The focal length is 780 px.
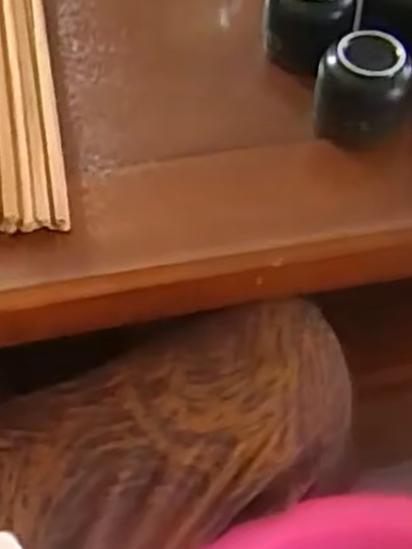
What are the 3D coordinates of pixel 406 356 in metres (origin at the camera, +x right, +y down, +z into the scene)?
(0.151, 0.062, 0.579)

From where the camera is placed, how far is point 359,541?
1.462 ft

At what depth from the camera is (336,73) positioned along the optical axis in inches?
16.42

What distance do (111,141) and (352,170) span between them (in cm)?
13.5

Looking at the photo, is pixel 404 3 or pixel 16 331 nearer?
pixel 16 331

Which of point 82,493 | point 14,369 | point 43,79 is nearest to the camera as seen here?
point 82,493

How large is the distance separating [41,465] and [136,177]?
15.4 centimetres

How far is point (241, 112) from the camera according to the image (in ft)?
1.466

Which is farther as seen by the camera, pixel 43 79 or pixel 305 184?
pixel 43 79

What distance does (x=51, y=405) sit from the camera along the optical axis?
405mm

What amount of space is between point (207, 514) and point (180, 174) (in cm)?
17.7

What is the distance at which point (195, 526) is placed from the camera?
39.3cm

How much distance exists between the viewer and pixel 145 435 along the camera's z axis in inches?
15.04

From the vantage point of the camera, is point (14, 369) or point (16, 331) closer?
point (16, 331)

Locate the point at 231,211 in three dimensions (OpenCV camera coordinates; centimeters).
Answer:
(1.3, -3.3, 40.9)

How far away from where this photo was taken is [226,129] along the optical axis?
43.9 cm

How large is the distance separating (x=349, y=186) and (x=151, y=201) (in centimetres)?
10.8

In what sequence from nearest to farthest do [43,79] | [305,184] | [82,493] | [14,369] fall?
[82,493], [305,184], [43,79], [14,369]

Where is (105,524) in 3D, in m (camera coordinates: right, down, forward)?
(-0.047, 0.119, 0.378)

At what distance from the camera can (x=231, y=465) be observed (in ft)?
1.276

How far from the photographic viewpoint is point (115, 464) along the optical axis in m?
0.380

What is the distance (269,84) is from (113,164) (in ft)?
0.359

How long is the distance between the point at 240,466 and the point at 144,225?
0.132 m
